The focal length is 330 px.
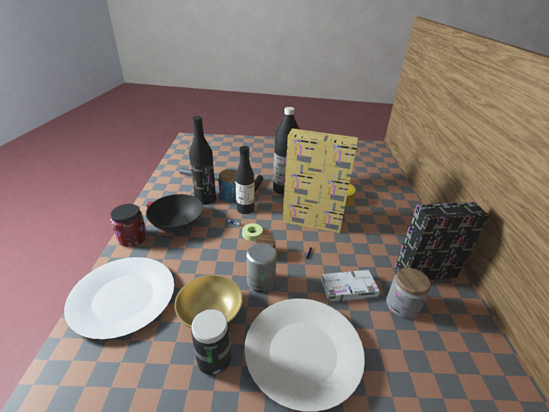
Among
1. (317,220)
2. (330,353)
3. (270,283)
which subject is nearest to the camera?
(330,353)

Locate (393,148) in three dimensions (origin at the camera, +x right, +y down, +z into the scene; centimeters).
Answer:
(55.8, -26.8, 152.9)

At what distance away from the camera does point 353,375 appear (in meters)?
0.653

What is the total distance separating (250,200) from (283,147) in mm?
211

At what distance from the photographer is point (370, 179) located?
4.368 ft

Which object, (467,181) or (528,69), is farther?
(467,181)

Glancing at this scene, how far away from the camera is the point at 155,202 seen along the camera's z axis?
1.055 m

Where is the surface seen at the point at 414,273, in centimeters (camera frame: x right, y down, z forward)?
(33.3, 16.1, 77.9)

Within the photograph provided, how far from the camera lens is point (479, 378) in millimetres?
677

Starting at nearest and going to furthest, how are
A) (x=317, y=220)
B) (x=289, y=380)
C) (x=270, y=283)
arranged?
1. (x=289, y=380)
2. (x=270, y=283)
3. (x=317, y=220)

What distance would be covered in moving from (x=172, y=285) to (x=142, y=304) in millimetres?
80

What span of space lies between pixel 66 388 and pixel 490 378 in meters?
0.852

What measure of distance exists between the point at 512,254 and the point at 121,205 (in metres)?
1.018

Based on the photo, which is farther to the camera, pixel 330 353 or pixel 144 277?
pixel 144 277

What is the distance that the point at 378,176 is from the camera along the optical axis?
1.357 metres

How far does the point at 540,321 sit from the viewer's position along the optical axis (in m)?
0.670

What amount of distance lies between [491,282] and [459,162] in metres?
0.362

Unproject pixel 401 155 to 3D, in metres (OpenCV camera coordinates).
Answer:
(0.557, -0.222, 1.435)

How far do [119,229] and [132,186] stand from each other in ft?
5.267

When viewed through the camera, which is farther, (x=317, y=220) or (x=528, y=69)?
(x=317, y=220)

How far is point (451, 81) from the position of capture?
1047 millimetres

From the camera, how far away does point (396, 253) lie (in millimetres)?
976

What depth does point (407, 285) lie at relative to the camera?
749mm
